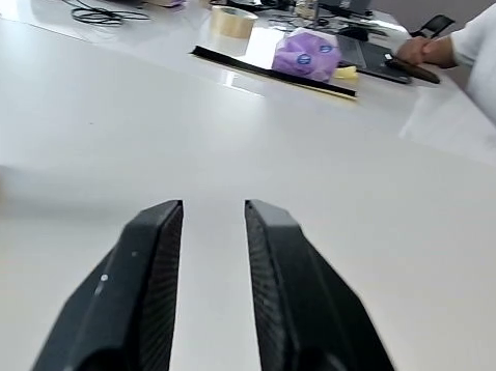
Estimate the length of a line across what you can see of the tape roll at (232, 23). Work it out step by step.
Physical size ~ 10.2 cm
Opposite edges: (211, 18), (253, 26)
Size in the image = sqrt((253 - 211)**2 + (26 - 18)**2) = 43 px
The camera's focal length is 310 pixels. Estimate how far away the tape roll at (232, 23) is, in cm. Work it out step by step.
Distance from the camera = focal length * physical size / size in the image = 310 * 10.2 / 43 = 73.5 cm
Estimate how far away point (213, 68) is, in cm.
57.7
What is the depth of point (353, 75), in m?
0.742
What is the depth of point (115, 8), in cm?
72.6
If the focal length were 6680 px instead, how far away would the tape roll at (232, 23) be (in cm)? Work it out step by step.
Distance from the camera = focal length * physical size / size in the image = 6680 * 10.2 / 43 = 1584.6 cm
